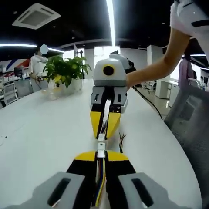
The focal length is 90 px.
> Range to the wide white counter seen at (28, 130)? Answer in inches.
It's roughly 9.5 inches from the lens.
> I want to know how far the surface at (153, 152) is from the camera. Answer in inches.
Somewhere near 7.0 inches.
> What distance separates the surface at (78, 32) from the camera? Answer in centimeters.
Depth: 348.4 centimeters.
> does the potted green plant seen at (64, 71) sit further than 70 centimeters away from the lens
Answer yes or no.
No
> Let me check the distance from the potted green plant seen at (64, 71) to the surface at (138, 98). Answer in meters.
0.539 meters
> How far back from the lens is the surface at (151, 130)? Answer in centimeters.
Estimated at 26.0 centimeters.
